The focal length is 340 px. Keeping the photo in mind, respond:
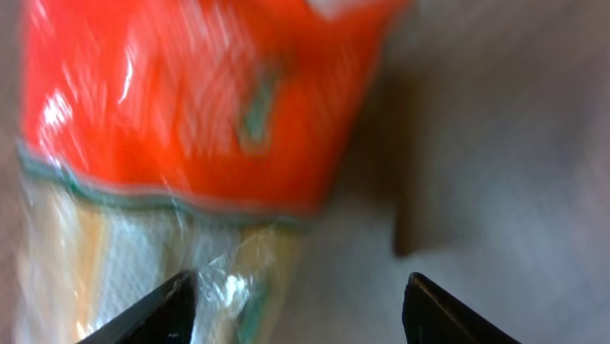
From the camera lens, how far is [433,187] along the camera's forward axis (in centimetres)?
10.1

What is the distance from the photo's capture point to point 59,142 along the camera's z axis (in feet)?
0.348

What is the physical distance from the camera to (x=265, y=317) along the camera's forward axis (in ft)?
0.399

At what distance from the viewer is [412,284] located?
0.088 metres

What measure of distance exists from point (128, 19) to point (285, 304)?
10.3 cm

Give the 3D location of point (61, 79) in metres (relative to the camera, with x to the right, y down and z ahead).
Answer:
(-0.074, -0.028, 0.101)

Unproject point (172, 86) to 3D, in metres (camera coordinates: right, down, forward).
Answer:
(-0.037, -0.024, 0.095)

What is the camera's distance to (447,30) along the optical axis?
88mm

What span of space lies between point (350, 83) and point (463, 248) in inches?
2.36

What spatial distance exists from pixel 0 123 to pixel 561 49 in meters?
0.179

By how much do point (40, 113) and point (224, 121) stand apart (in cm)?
6.2

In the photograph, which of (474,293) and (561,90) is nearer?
(561,90)

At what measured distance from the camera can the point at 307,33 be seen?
0.089m

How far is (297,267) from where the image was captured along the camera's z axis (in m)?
0.117

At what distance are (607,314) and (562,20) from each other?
0.085 meters

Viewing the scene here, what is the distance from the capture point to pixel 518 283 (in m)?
0.105

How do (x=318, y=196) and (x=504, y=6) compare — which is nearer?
(x=504, y=6)

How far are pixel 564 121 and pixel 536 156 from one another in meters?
0.011

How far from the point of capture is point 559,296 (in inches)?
4.07

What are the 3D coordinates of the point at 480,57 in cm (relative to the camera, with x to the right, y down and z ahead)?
(4.5, -3.0, 8.9)

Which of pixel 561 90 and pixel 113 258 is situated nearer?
pixel 561 90
